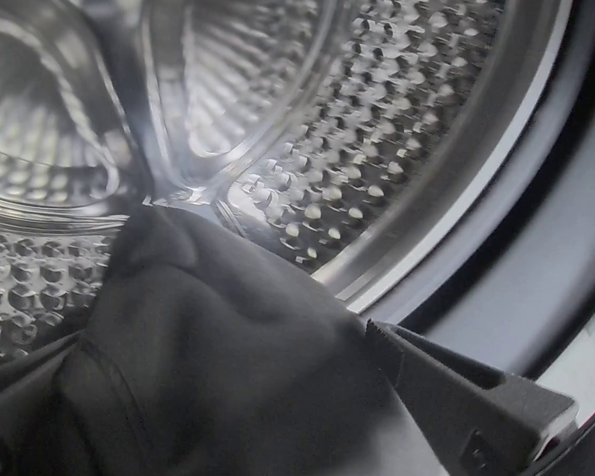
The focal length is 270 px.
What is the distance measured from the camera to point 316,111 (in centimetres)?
28.9

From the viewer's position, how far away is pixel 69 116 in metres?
0.160

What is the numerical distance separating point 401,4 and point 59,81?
311 millimetres

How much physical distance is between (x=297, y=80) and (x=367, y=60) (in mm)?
87

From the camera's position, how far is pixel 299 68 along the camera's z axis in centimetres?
28.4

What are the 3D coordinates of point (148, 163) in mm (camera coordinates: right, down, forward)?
(-150, -74, 242)

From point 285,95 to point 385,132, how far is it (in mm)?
133

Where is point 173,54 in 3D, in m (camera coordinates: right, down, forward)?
(-0.097, -0.150, 0.176)

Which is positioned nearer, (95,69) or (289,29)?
(95,69)

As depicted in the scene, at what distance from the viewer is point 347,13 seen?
246 millimetres

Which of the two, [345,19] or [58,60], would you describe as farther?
[345,19]

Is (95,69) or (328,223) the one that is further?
(328,223)

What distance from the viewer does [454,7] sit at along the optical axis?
166mm

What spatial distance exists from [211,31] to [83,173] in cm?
18.2

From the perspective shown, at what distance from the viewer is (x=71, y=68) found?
0.134 metres

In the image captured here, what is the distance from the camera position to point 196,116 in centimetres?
24.2

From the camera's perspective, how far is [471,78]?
18.1 cm

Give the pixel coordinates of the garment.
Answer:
[220, 422]
